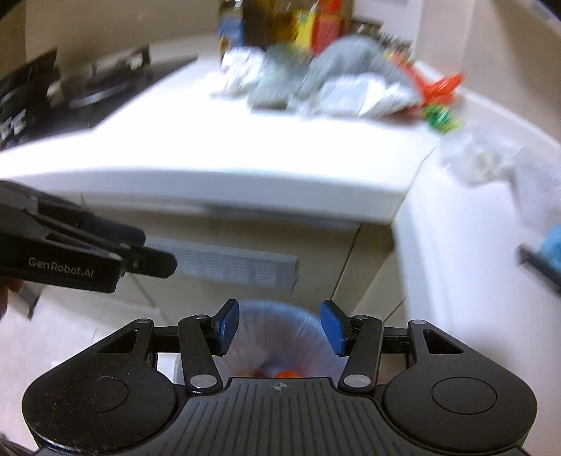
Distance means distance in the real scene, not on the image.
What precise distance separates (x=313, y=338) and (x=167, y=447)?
35.2 centimetres

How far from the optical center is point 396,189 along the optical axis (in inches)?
7.30

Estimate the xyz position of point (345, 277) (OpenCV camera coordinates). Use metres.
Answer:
(0.085, 0.047, 0.318)

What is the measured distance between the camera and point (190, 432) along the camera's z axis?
0.038 m

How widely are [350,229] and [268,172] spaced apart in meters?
0.110

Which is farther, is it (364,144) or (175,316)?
(175,316)

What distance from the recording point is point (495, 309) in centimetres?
12.0

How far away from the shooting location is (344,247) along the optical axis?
0.914 ft

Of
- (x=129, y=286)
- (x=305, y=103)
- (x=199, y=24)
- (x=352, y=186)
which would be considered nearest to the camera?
(x=352, y=186)

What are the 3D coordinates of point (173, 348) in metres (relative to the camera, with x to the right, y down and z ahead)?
(-0.036, 0.038, 0.081)

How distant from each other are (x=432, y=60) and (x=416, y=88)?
19.3 cm

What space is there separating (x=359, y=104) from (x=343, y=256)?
172mm

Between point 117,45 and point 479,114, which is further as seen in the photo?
point 117,45

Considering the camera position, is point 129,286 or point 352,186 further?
point 129,286

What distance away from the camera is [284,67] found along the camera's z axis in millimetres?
331

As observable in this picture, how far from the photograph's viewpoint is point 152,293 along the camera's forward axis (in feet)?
1.499

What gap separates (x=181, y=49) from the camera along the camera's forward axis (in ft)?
1.867

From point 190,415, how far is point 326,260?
0.876 feet

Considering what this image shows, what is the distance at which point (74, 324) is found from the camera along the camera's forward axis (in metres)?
0.931

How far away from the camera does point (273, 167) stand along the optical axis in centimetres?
19.6

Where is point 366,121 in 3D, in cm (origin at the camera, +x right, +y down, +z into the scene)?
(10.2, -13.5, 26.5)

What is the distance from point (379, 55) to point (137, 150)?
0.284 m

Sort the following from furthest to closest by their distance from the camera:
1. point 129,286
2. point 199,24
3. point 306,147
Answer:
point 199,24 > point 129,286 > point 306,147
